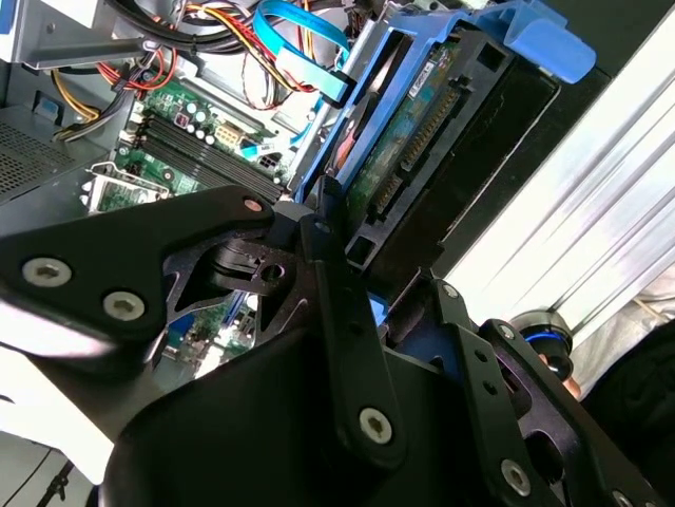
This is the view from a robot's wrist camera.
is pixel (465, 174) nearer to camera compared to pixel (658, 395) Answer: yes
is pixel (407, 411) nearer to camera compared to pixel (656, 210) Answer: yes
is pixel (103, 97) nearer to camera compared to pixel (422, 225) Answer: no
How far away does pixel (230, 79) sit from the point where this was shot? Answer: Looks like 0.355 meters.
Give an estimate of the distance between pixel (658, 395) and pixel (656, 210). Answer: I'd say 0.419 meters.
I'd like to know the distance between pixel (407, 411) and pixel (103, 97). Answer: I get 0.401 meters.
